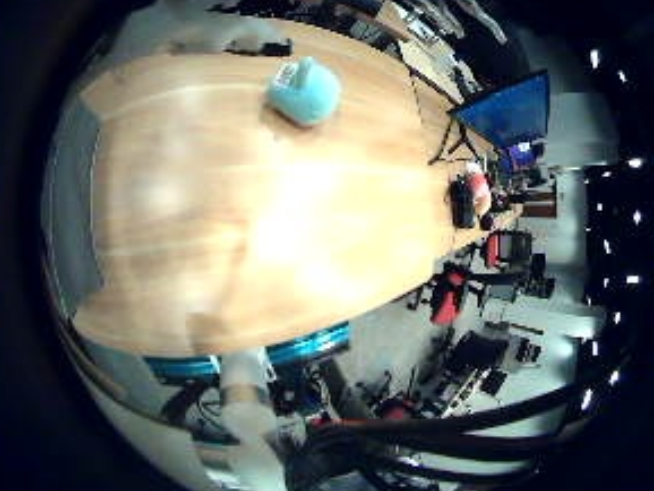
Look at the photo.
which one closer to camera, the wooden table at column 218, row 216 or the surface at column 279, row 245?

the wooden table at column 218, row 216

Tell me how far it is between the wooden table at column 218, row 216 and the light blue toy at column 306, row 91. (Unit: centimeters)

approximately 23.2 cm

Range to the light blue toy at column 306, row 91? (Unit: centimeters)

approximately 18.0 cm

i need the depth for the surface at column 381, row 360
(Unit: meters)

approximately 1.582 m

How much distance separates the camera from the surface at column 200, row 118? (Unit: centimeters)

approximately 19.5 cm

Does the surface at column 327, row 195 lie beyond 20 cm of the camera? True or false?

true

